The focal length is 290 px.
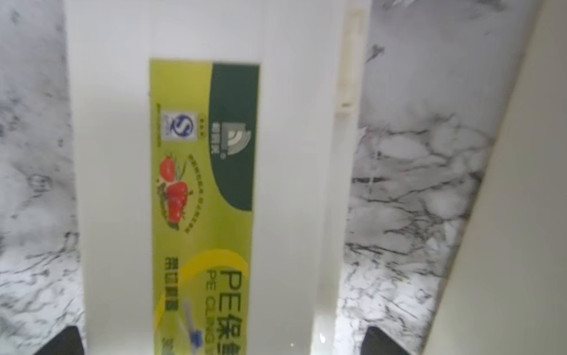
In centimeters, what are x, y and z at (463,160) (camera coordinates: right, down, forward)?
(7.4, -0.6, 14.2)

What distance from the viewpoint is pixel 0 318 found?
99mm

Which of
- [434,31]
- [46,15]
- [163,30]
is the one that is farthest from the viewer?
[434,31]

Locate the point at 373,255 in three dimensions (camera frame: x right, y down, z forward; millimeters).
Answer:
(38, 32, 138)

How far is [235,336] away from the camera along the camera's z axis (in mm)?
75

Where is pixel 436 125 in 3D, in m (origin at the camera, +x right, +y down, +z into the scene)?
(0.061, -0.020, 0.137)

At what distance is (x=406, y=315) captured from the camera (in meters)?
0.15

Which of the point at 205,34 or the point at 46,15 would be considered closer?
the point at 205,34

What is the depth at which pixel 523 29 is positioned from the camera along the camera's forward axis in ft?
0.46

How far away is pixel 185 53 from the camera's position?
0.06 metres

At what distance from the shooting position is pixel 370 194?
134mm

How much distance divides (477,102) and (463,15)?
0.03m

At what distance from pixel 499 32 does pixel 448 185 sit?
60mm

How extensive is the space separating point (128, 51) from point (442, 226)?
0.14 meters

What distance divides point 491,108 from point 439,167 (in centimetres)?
3.0

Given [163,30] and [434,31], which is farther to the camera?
[434,31]

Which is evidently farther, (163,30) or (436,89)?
(436,89)

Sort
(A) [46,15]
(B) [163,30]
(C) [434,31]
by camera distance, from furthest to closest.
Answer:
(C) [434,31] > (A) [46,15] > (B) [163,30]

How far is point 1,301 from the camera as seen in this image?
0.10m

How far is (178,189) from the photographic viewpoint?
2.57 inches

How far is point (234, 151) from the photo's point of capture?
6.8 cm

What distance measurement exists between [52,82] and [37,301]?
8.4 cm

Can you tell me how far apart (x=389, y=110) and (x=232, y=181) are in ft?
0.28
